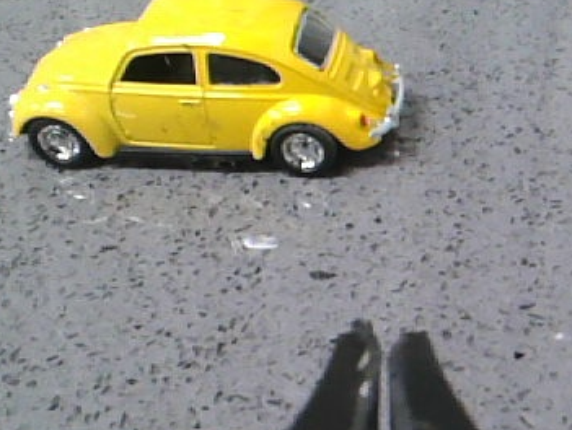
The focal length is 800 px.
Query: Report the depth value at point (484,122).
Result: 23.2 cm.
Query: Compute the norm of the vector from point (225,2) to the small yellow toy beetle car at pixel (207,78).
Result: 2.6 cm.
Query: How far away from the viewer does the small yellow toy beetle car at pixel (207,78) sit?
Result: 21.3 cm.
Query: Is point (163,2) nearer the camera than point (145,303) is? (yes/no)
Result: No.
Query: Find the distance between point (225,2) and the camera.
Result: 22.3 cm.
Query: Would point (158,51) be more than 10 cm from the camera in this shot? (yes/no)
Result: Yes.
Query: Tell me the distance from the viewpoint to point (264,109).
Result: 21.4 cm.
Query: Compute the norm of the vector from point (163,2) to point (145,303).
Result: 9.0 cm.
